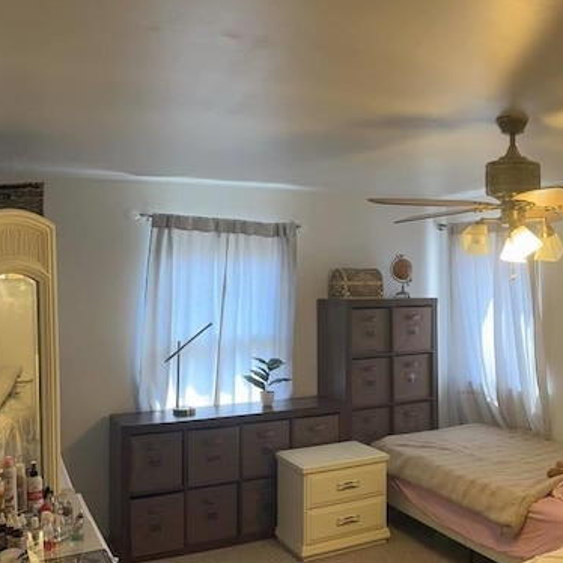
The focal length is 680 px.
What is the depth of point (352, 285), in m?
4.996
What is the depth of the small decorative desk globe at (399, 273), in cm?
531.6
